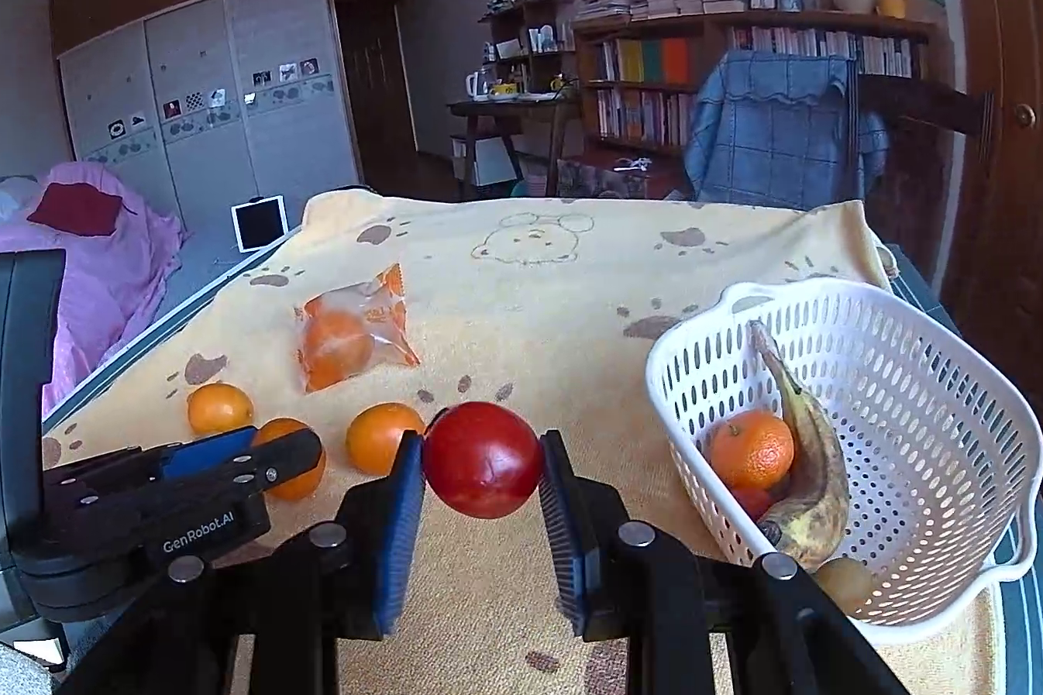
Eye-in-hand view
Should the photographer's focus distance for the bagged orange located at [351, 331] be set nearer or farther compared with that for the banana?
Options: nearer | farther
farther

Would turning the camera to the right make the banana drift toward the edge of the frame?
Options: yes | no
no

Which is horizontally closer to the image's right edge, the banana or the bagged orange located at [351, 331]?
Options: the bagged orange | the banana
the banana

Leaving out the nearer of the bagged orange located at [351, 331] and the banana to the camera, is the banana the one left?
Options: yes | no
no

